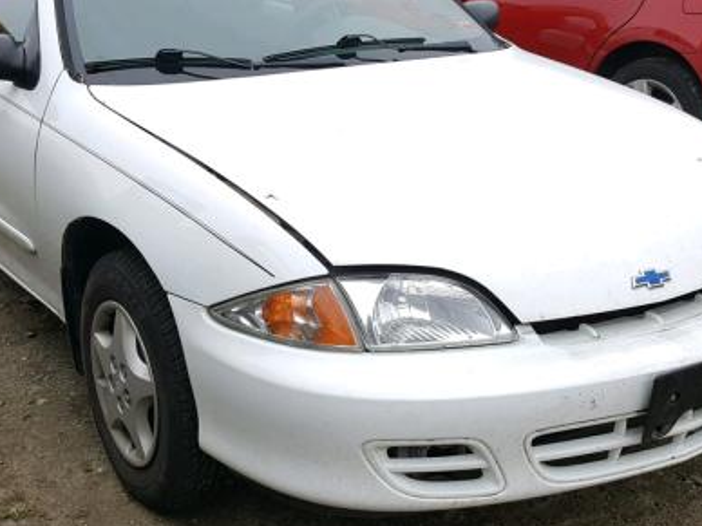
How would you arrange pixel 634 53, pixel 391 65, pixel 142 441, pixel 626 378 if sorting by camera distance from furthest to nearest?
pixel 634 53 > pixel 391 65 > pixel 142 441 > pixel 626 378

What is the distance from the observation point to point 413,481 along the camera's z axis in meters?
2.24

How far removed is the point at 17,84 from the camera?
3.11 m

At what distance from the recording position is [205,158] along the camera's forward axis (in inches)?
98.8

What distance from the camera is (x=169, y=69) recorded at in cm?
302

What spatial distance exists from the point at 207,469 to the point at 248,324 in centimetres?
47

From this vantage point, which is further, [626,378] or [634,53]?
[634,53]

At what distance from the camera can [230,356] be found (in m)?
2.28

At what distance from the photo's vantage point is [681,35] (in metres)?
4.90

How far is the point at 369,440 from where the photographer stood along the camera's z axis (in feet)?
7.13

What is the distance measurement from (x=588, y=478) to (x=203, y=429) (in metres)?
0.84

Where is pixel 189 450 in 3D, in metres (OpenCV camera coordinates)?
(-0.37, 0.43, 2.52)

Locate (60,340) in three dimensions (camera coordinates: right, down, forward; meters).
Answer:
(-1.01, 0.27, 3.77)

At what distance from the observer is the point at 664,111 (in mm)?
3121

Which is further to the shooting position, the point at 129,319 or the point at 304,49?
the point at 304,49

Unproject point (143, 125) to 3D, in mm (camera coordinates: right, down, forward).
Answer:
(-519, -344, 2690)

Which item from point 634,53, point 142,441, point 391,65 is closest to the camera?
point 142,441

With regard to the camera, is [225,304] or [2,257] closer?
[225,304]

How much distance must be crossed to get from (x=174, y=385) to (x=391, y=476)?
1.83ft

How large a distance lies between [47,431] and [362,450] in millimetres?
1355

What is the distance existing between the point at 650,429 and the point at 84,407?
176cm

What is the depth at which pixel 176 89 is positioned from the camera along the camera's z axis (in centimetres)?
290

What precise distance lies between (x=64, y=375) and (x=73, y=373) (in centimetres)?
3
